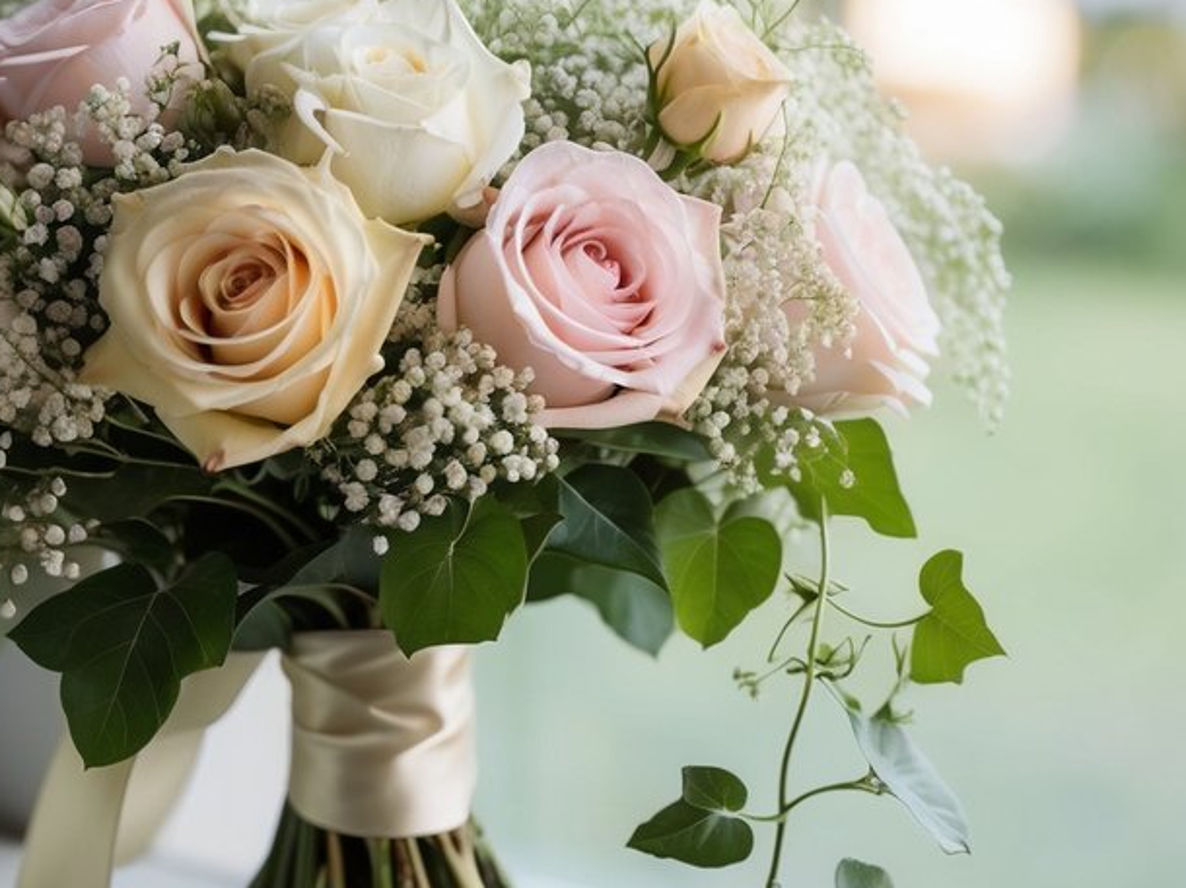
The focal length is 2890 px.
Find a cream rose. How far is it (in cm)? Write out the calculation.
Location: (245, 304)
Endpoints: (119, 393), (362, 216)
Size in pixels = sqrt((362 - 119)^2 + (393 - 216)^2) = 301 px
Actual size: about 6.1 cm
Distance from the camera = focal length * actual size / size in pixels = 2890 * 6.1 / 301 = 58.6 cm
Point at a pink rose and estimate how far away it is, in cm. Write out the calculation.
Location: (595, 286)
Endpoints: (506, 181), (691, 401)
Size in pixels = sqrt((691 - 506)^2 + (401 - 181)^2) = 287 px
Actual size: about 6.0 cm
Distance from the camera = focal length * actual size / size in pixels = 2890 * 6.0 / 287 = 60.4 cm
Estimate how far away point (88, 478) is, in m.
0.639
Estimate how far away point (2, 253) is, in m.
0.626
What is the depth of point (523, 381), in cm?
59.8
